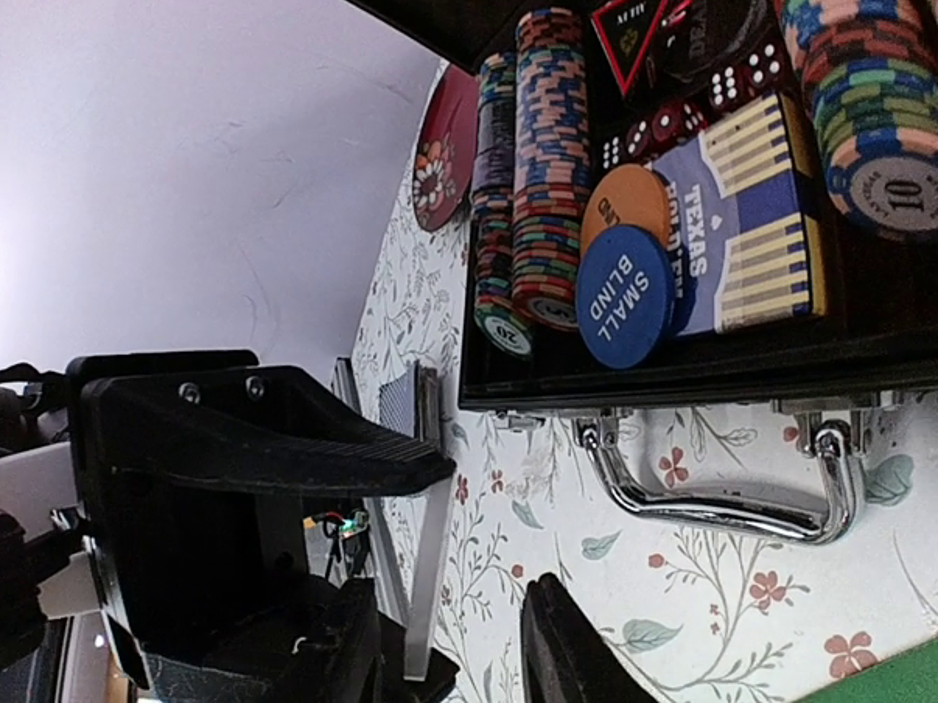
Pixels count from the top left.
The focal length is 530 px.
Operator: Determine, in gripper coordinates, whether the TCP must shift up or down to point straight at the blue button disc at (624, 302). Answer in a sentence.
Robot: The gripper should go up.
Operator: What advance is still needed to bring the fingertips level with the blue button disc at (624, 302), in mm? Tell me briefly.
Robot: Close to 91mm.
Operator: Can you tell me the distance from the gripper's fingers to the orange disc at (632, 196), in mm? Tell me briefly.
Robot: Estimated at 141mm.
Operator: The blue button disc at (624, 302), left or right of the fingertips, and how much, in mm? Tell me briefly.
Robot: Something like 58mm right.
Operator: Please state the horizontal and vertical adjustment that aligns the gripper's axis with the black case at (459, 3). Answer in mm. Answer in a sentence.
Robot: You'd move 9mm right and 142mm up.
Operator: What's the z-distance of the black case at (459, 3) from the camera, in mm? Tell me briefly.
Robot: 270mm.
